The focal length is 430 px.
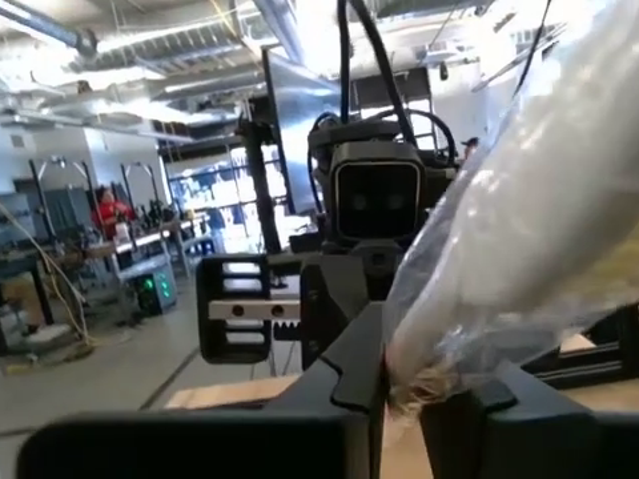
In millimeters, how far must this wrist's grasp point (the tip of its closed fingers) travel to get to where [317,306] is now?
92

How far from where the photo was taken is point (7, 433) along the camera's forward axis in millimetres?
2683

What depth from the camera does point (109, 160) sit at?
16.296ft

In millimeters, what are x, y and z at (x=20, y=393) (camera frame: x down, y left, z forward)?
(1115, 2156, 3264)

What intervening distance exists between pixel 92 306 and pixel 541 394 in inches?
198.38

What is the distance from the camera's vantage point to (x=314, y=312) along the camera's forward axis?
19.8 centimetres

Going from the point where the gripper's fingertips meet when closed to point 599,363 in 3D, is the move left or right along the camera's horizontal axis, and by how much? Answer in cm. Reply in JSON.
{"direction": "right", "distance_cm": 38.6}

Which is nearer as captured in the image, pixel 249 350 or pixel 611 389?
pixel 249 350

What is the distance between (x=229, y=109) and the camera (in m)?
5.089

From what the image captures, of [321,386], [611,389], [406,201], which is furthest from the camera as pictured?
[611,389]

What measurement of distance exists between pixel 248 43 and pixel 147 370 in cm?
295.0

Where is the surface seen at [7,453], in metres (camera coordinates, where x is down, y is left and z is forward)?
(1.162, 1.689, 2.452)

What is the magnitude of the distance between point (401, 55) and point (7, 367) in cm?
472.0

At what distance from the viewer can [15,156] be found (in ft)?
15.826

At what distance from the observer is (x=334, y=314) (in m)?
0.182

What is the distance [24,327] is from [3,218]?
103.6 centimetres

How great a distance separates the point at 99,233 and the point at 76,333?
1.026 metres

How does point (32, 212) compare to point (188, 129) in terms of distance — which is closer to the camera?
point (32, 212)

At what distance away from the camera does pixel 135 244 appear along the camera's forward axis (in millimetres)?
4683

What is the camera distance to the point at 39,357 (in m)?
3.863

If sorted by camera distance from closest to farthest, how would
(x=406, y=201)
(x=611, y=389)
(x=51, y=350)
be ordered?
(x=406, y=201), (x=611, y=389), (x=51, y=350)

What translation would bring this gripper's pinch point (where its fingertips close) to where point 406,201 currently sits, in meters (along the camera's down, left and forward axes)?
(-0.040, -0.028, 0.118)

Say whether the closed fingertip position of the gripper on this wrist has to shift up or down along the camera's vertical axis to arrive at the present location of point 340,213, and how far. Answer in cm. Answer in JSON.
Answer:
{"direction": "up", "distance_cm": 3.4}

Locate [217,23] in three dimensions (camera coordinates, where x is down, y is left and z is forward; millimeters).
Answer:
(-1865, 870, 3794)

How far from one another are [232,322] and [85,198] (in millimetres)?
5025

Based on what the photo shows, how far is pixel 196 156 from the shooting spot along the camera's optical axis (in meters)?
5.080
